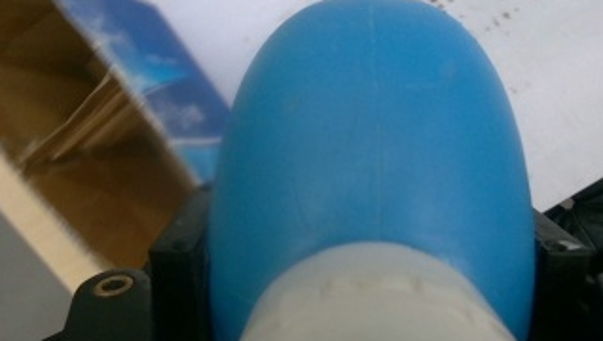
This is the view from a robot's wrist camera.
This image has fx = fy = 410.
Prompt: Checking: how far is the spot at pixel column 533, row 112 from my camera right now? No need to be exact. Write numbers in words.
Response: thirty-nine centimetres

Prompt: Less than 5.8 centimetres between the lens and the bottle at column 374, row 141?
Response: no

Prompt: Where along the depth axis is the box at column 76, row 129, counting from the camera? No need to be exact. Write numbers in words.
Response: twenty-nine centimetres

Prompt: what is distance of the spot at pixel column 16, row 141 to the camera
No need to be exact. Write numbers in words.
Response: twenty-nine centimetres

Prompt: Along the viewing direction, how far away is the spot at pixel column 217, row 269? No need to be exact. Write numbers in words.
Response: eight centimetres

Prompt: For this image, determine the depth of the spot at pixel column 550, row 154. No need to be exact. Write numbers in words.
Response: thirty-nine centimetres

